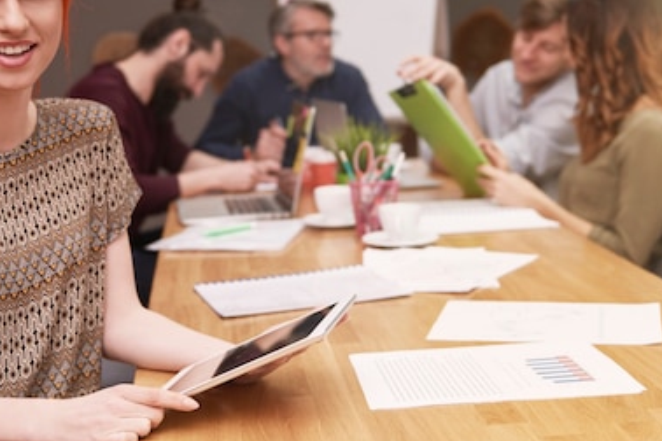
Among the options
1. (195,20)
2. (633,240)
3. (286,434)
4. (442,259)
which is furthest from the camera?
(195,20)

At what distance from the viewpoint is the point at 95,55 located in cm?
555

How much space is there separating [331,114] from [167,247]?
1.04 metres

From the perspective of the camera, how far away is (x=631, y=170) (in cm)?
237

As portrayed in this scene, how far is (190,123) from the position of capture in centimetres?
564

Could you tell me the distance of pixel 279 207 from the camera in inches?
102

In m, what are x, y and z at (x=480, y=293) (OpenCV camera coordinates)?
(0.22, 0.11, 1.69)

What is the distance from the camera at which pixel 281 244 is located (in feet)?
7.02

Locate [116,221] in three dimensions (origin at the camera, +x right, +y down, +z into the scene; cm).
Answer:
(-28, 0, 148)

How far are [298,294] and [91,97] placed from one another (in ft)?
5.76

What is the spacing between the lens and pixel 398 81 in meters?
4.72

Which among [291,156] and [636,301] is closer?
[636,301]

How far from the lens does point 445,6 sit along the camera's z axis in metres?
5.39

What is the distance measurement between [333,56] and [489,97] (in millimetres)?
939

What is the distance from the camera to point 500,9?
5.67 meters

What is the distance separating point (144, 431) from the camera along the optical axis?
1.13 m

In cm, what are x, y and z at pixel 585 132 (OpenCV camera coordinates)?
(59, -21, 262)

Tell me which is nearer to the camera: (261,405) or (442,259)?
(261,405)

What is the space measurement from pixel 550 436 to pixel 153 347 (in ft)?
1.74

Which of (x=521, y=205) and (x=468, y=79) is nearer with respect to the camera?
(x=521, y=205)

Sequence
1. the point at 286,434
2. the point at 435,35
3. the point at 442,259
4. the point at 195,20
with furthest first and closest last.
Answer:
the point at 435,35 > the point at 195,20 > the point at 442,259 > the point at 286,434

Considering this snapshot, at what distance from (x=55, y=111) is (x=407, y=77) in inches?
61.3

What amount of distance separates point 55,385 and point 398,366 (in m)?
0.42
